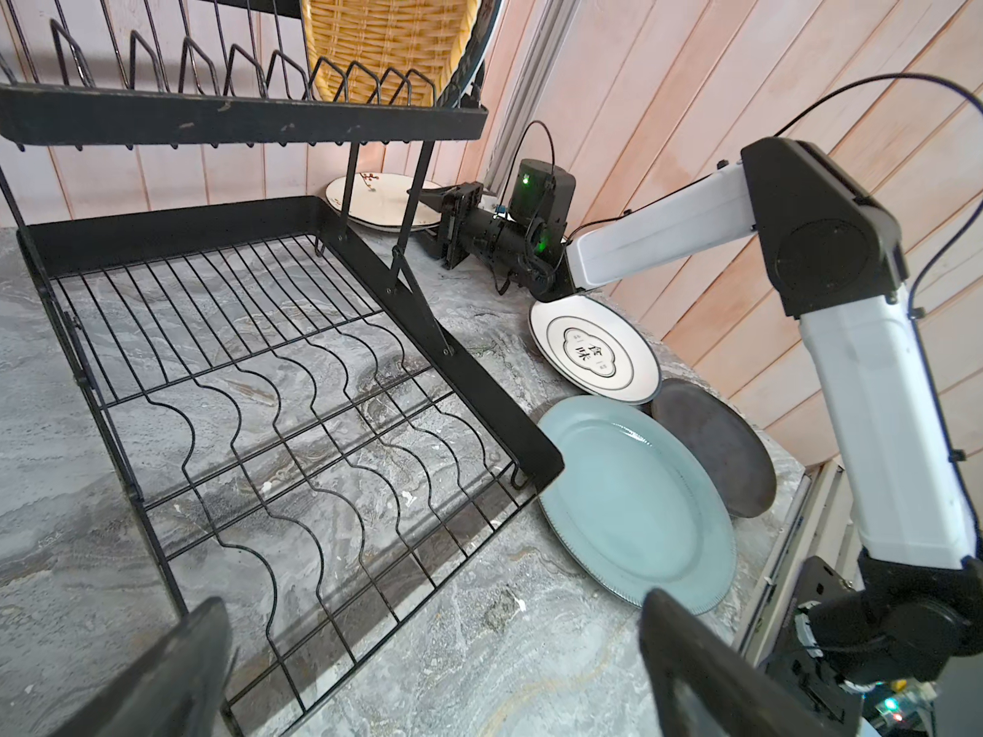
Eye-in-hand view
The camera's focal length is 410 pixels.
### how far do my fingers have to go to hit the yellow woven-look plate located at (386, 38), each way
Give it in centimeters. Just the number. Use signs: + is right and down and forward.
(-2.9, -15.9, 30.4)

### Align with the black dish rack located at (271, 382): left or right?
left

### How far is the black dish rack located at (271, 382) beyond where the jaws currently end, along the gripper axis? Give it in centimeters. Just the number.
28.4

